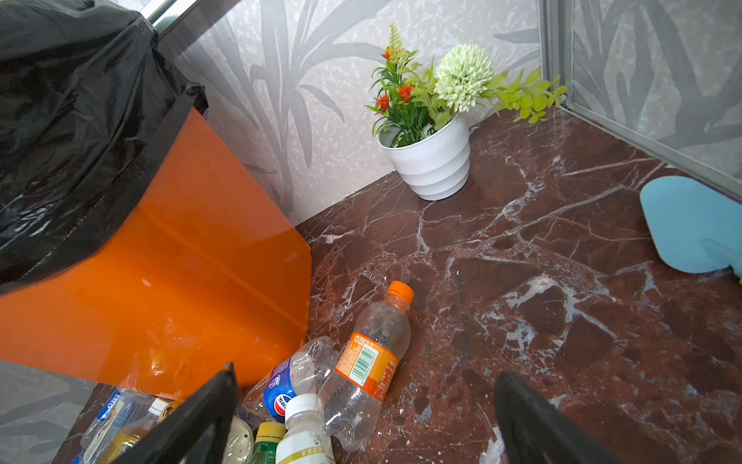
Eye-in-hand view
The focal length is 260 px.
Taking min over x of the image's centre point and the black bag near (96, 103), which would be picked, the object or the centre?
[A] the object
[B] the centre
[A]
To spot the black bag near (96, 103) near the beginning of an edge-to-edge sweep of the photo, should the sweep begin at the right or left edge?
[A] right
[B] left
[B]
